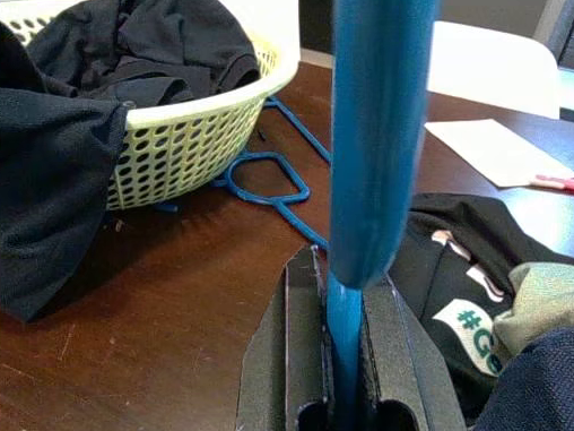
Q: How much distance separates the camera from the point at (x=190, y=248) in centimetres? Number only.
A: 29.6
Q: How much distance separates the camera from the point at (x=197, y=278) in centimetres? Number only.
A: 27.7
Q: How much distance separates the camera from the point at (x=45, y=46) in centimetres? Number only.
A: 40.8
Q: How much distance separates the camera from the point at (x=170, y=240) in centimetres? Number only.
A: 30.0
